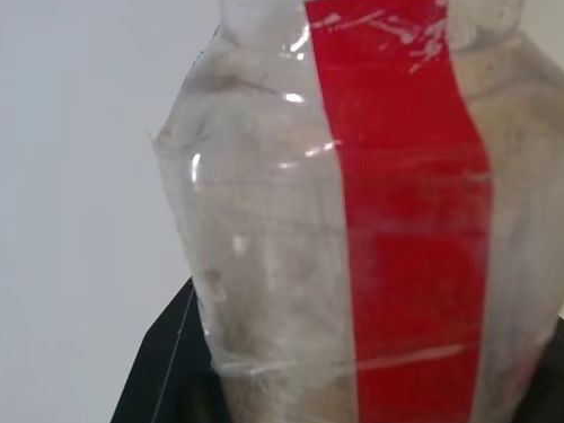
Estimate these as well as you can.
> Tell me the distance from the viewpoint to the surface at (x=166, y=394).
It's roughly 62mm from the lens.
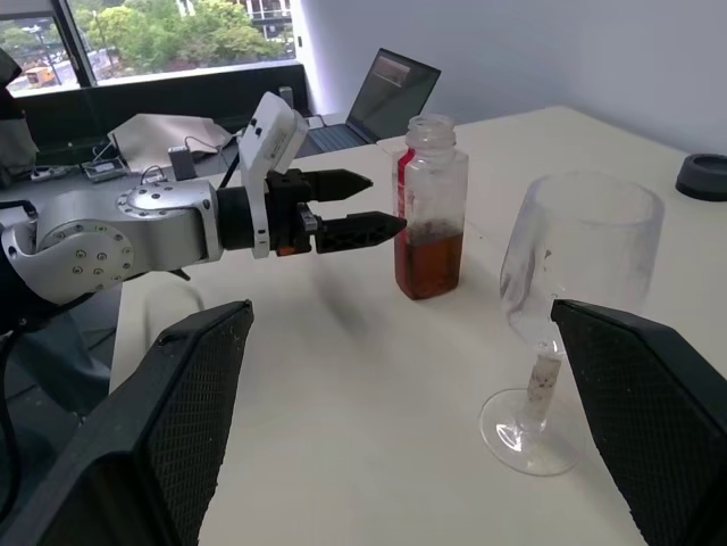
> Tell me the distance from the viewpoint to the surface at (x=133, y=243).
It's roughly 295mm from the lens.
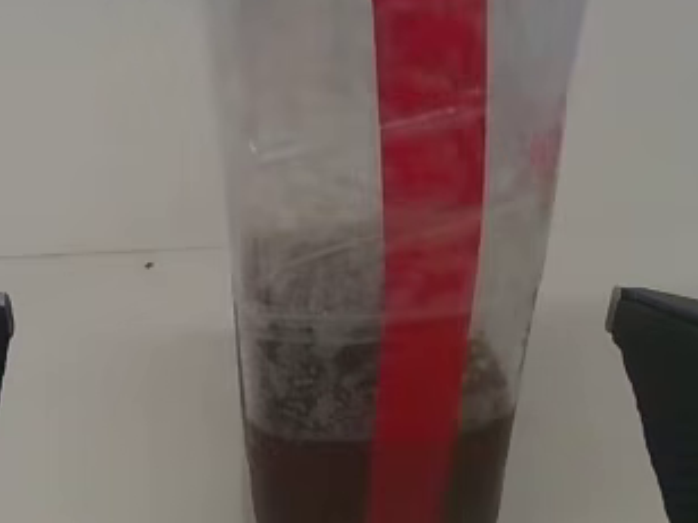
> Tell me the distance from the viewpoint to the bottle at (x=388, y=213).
It's roughly 118mm from the lens.
